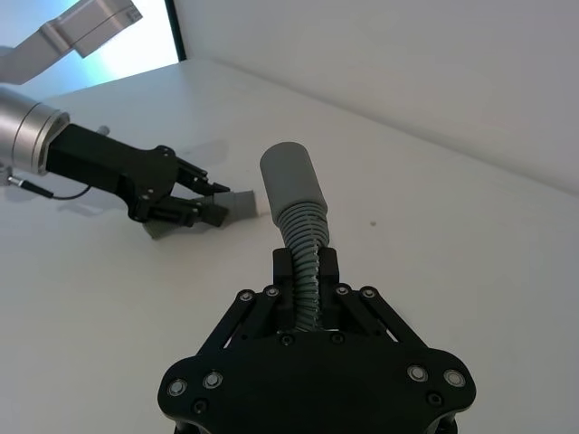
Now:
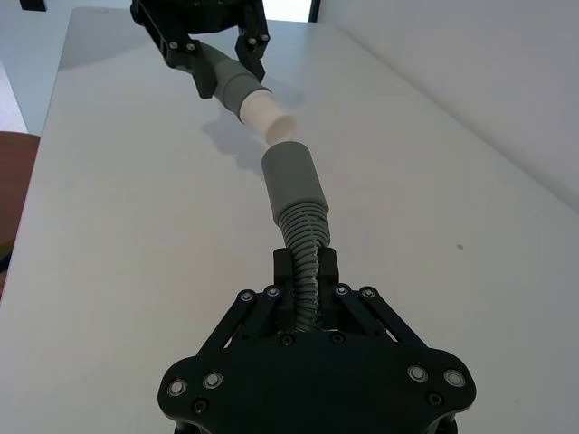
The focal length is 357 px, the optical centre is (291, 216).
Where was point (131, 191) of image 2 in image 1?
[50, 300]
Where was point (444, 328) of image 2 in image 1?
hidden
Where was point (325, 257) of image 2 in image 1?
on the gripper
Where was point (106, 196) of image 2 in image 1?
[25, 317]
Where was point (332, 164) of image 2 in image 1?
hidden
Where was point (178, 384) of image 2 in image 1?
on the gripper
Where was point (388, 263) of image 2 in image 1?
hidden
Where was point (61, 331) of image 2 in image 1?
out of view
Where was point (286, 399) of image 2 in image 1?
on the gripper
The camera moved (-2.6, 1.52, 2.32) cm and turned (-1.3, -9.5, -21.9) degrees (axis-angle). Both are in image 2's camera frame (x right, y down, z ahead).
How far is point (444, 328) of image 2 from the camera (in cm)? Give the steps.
Same point in image 1: hidden, so can't triangulate
Depth: about 26.4 cm
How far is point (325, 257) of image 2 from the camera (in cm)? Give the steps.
Same point in image 1: it moves with the camera, so can't triangulate
Depth: about 16.3 cm
